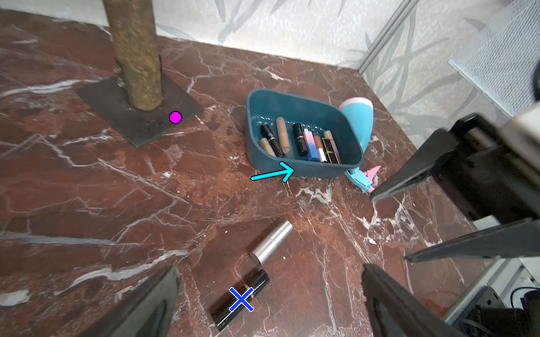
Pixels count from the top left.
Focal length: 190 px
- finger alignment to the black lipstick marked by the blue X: Left: 34 millimetres and down: 152 millimetres
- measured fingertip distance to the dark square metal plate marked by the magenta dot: 335 millimetres
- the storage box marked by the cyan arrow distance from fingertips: 258 millimetres
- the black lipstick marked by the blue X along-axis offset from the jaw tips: 76 millimetres
